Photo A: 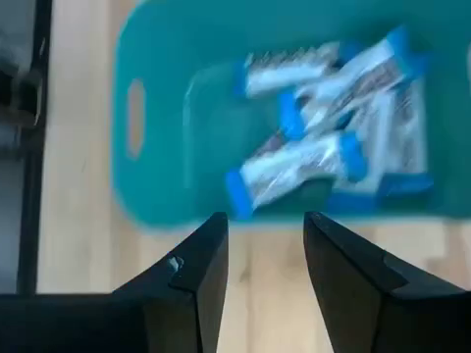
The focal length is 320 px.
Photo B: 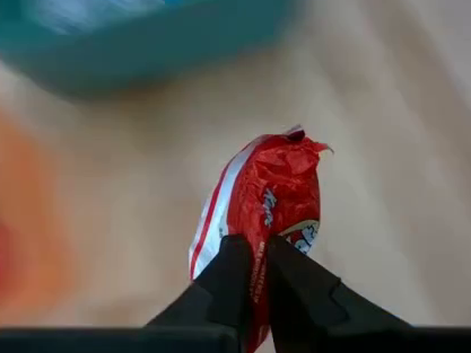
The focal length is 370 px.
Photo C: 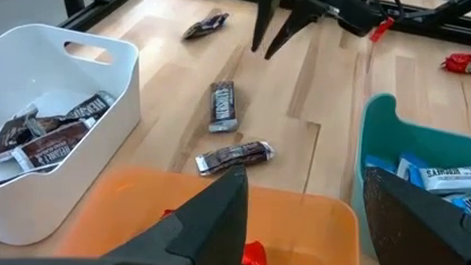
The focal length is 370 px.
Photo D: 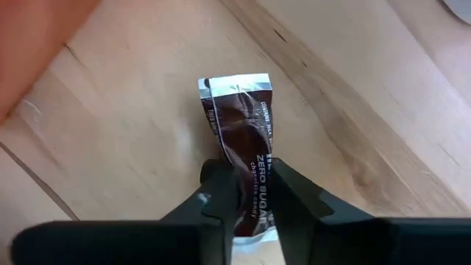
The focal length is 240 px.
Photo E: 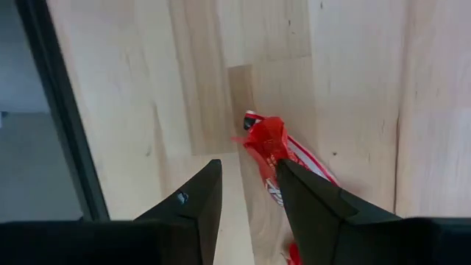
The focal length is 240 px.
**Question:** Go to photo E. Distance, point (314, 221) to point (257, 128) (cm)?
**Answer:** It's about 5.8 centimeters.

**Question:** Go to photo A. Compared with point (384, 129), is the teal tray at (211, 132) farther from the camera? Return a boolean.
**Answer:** True

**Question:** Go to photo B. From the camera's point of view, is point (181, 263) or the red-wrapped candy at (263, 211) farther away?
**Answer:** Point (181, 263), I'd say.

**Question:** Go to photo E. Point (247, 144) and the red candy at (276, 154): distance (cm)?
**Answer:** Around 1.6 centimeters, point to point.

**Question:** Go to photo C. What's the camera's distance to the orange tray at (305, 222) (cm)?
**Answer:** Depth: 27.9 centimeters.

